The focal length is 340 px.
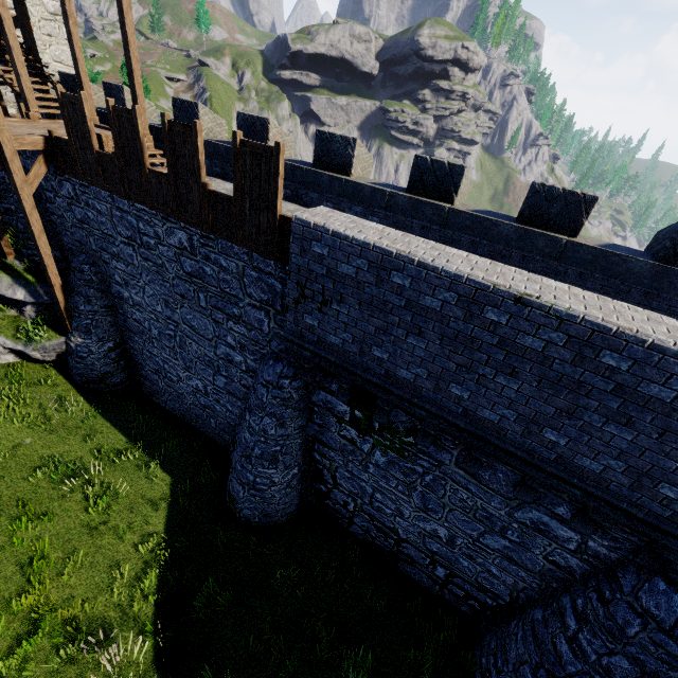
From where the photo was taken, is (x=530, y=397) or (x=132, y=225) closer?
(x=530, y=397)

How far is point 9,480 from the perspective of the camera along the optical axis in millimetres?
9195

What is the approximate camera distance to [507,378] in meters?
5.18

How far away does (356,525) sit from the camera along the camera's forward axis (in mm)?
10102

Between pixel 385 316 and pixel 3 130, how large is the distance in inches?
429

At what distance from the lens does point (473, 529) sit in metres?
7.63

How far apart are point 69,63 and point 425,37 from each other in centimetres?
7974

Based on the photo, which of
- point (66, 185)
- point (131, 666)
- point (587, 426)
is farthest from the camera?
point (66, 185)

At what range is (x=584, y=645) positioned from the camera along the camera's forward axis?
6.03m

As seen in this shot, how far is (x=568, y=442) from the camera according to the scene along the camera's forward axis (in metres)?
5.11

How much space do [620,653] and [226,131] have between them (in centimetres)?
1691

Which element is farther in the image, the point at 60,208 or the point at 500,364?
the point at 60,208

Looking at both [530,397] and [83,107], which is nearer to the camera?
[530,397]

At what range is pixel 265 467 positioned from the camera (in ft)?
29.5

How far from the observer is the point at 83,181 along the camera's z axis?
31.6 ft

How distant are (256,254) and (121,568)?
8.17 meters

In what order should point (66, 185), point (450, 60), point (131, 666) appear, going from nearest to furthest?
point (131, 666) → point (66, 185) → point (450, 60)

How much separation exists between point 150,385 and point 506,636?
531 inches

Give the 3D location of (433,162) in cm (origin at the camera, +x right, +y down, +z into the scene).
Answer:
(234, -435, 835)

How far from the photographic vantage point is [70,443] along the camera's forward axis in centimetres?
1071

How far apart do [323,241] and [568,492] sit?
5824 mm

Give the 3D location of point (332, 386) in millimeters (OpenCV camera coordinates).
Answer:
(-163, 1118, 8039)

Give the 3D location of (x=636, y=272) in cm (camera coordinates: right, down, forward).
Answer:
(623, -139, 711)
